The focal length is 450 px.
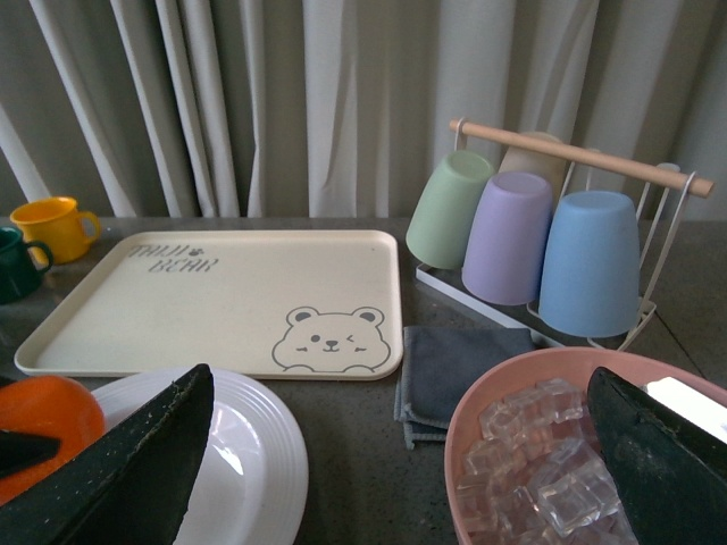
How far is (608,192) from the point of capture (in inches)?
14.05

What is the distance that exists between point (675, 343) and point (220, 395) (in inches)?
17.15

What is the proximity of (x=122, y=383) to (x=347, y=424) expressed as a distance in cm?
19.2

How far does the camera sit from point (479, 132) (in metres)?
0.47

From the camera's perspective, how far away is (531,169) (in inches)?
18.22

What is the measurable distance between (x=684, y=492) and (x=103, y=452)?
9.3 centimetres

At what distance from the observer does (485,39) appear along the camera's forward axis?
20.24 inches

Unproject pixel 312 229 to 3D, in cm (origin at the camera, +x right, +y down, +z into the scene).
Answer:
(-7.3, -6.9, 64.7)

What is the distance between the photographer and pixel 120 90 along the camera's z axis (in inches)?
24.35

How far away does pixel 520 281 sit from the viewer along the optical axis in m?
0.40

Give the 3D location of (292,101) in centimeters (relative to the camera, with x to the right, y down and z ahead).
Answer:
(-9.6, -23.7, 60.6)

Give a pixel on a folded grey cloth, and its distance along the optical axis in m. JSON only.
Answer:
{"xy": [456, 365], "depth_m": 0.404}

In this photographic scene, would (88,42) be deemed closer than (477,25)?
No

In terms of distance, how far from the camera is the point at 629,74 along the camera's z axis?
54.6 cm

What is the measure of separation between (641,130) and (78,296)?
0.73 m

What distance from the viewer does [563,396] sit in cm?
29.2

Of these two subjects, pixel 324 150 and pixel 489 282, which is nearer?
pixel 489 282

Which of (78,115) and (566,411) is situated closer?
(566,411)
